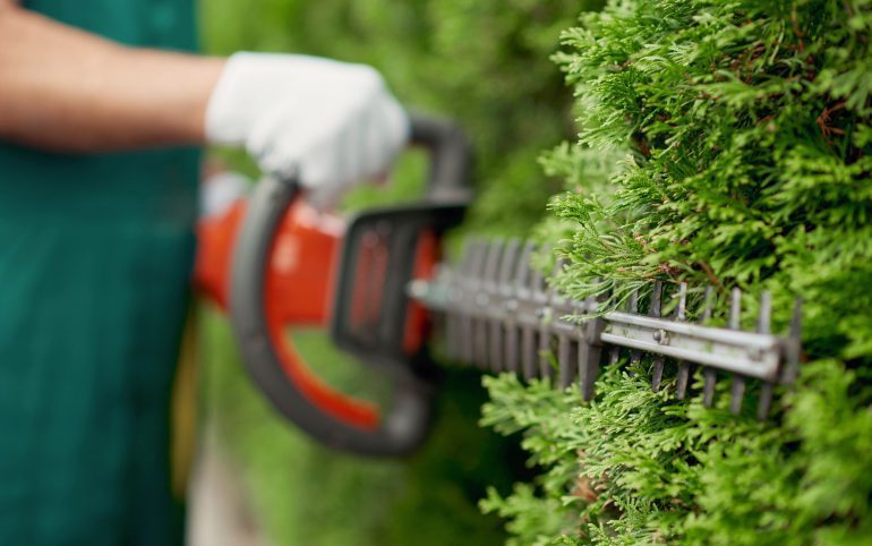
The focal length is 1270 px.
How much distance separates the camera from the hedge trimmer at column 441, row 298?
89.6 cm
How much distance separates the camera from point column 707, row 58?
58.0 cm
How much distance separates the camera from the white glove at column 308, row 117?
88.2 cm
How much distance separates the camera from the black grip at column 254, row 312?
91.5 cm
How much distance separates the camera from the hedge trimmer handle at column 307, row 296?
100.9 cm
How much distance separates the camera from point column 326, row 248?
101.5 cm
